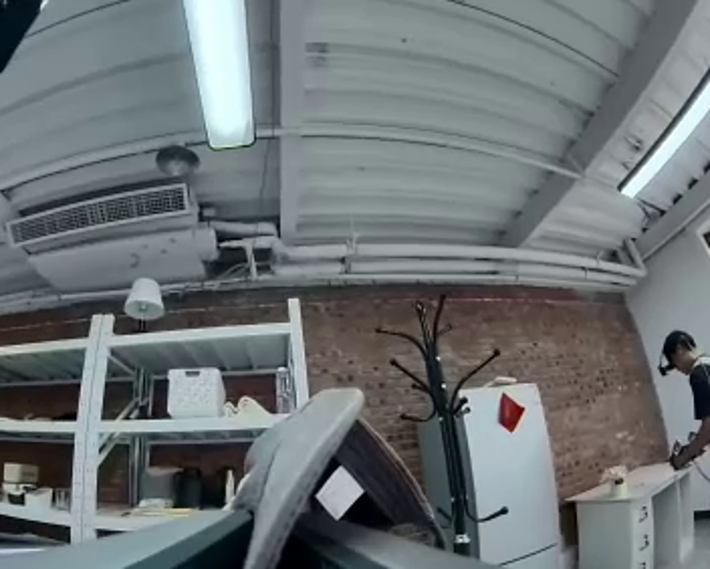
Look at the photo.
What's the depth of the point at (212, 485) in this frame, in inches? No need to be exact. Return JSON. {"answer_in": 48}
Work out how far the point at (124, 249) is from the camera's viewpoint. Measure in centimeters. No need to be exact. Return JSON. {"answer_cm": 158}
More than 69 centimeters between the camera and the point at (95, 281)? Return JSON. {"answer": true}
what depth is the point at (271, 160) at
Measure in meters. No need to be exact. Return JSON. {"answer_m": 1.79}
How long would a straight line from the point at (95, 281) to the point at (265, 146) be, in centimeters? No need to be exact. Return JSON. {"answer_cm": 151}
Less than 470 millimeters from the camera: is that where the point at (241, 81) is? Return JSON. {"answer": false}
